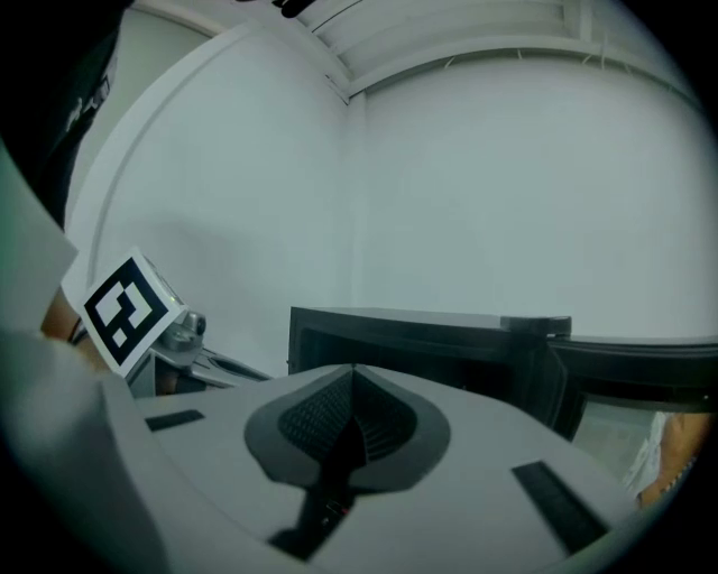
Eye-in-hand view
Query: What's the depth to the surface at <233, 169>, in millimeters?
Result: Looks like 467 mm.
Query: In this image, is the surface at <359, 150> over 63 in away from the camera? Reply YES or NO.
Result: NO
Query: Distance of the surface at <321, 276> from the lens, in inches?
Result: Maybe 30.6 in.
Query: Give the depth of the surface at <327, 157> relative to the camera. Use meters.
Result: I'd say 0.811 m.
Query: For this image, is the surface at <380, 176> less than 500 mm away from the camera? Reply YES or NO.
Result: NO
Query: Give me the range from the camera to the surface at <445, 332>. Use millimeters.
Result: It's roughly 162 mm from the lens.
